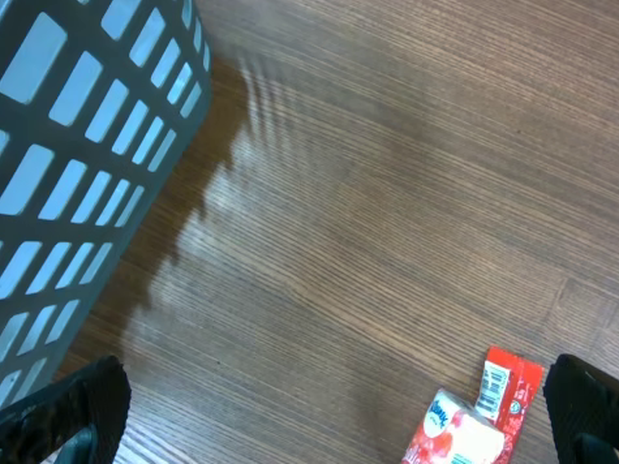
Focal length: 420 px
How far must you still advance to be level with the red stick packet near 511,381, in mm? 129mm ahead.
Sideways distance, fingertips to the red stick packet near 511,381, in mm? It's 110mm to the right.
